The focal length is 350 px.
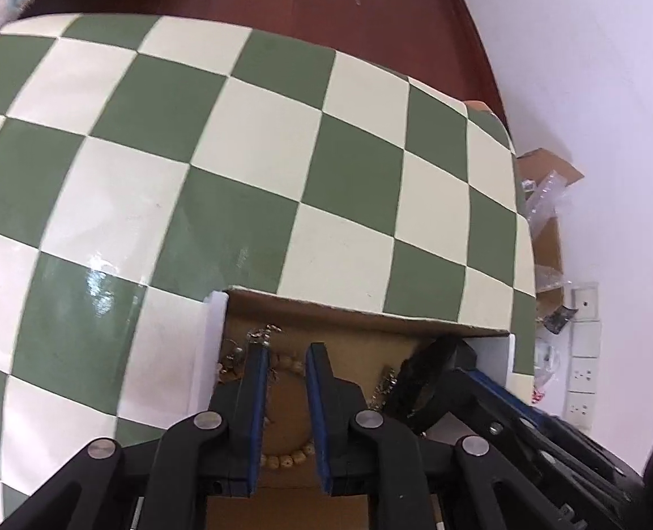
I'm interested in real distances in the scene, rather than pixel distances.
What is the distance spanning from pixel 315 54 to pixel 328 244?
163mm

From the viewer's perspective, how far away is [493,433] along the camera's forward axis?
125 millimetres

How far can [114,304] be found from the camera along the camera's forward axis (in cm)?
16.5

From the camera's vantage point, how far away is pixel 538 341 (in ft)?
2.243

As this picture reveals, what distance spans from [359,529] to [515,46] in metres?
1.342

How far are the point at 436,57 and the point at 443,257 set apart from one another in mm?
1078

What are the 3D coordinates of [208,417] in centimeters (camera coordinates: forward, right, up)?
(7.8, -2.9, -3.9)

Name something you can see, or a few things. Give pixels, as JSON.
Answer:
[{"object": "bead bracelet", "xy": [286, 460]}]

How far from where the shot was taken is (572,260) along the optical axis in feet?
2.418

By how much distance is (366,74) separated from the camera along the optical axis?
268mm

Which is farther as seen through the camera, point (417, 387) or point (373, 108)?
point (373, 108)

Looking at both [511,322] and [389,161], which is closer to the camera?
[389,161]

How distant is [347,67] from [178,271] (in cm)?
21.5

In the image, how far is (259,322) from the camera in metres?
0.195

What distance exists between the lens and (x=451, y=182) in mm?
284

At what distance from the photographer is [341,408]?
8.9 centimetres

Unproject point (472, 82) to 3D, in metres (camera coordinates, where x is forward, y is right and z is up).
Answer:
(1.081, 0.562, 0.666)
